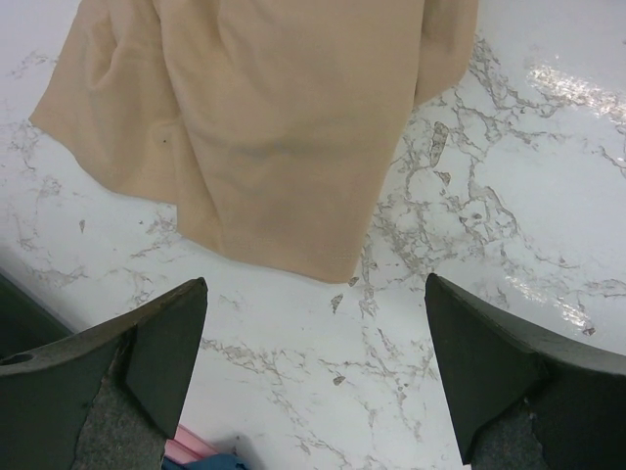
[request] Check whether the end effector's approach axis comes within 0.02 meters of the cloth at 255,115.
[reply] no
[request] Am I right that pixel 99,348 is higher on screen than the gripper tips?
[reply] No.
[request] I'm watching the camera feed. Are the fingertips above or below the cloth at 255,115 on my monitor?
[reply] In the picture, the fingertips are below the cloth at 255,115.
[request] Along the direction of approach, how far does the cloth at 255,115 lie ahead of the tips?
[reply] 12.8 centimeters more.
